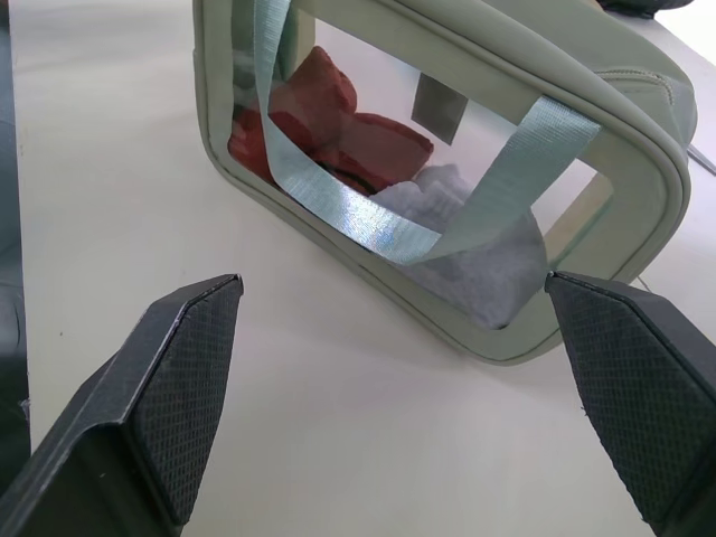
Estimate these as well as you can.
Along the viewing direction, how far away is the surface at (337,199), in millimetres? 230 mm
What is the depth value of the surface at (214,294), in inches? 3.2 in
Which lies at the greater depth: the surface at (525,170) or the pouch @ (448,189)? the pouch @ (448,189)
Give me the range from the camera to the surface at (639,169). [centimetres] 15.0 cm
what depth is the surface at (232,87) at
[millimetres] 248 mm
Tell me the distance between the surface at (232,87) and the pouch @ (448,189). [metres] 0.134 m
